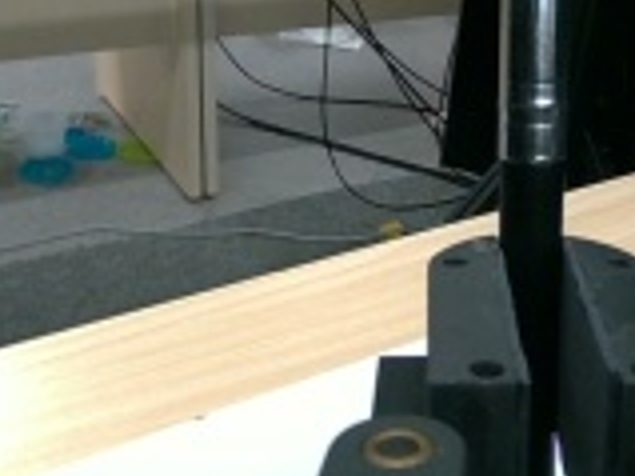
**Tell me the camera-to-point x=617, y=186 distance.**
53.8 centimetres.

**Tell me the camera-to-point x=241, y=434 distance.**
32.5 centimetres.

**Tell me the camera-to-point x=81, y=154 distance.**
189.1 centimetres.

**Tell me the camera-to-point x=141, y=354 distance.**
39.3 centimetres.

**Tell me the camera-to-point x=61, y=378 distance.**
37.9 centimetres.

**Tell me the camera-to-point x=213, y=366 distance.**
38.7 centimetres.

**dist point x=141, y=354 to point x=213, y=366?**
3.2 centimetres.

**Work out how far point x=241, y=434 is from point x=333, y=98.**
192.3 centimetres.

